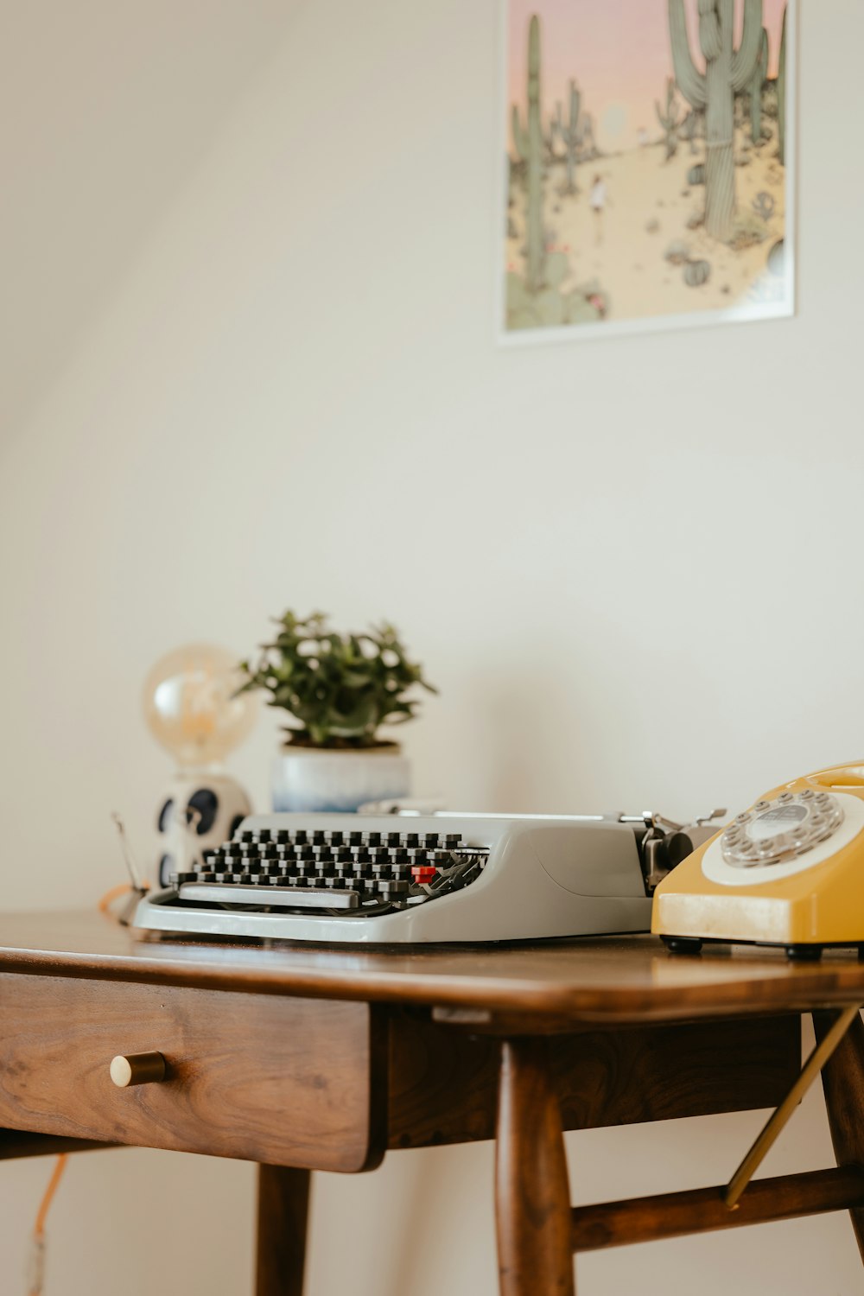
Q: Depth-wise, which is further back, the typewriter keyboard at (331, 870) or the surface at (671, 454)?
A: The surface at (671, 454)
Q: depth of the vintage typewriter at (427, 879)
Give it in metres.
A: 1.41 m
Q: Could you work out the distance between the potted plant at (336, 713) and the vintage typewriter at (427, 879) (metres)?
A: 0.36 m
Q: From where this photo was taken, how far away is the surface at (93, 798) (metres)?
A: 2.04 m
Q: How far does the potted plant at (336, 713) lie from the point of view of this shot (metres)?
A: 1.75 m
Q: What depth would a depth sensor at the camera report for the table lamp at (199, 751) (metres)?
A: 1.83 m
